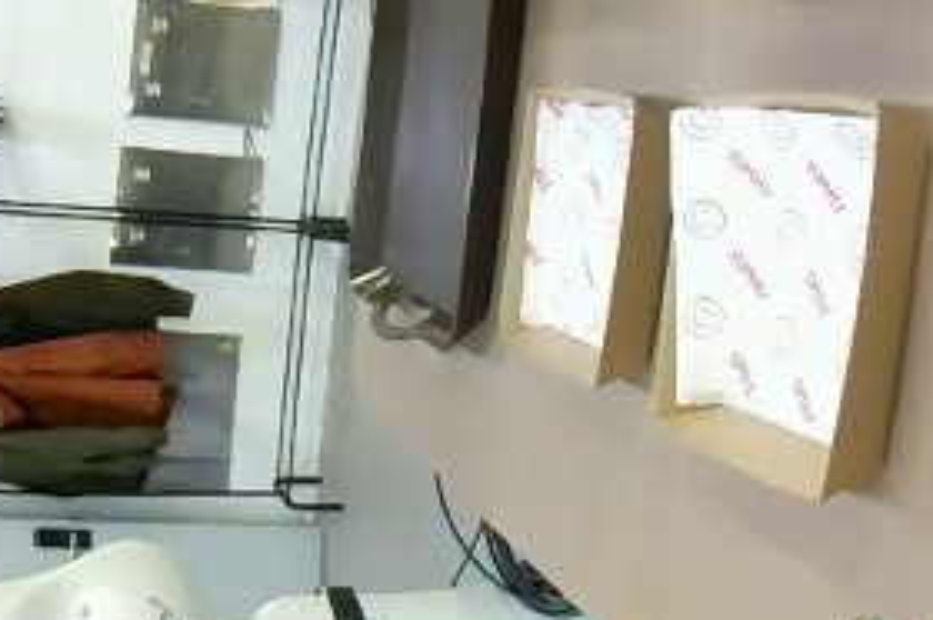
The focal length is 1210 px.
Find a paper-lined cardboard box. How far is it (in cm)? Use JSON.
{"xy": [628, 301], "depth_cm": 59.2}
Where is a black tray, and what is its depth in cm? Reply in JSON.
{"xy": [451, 8], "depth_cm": 89.9}
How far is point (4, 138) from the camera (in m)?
3.88
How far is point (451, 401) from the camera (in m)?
0.86
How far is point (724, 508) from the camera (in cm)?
53.1
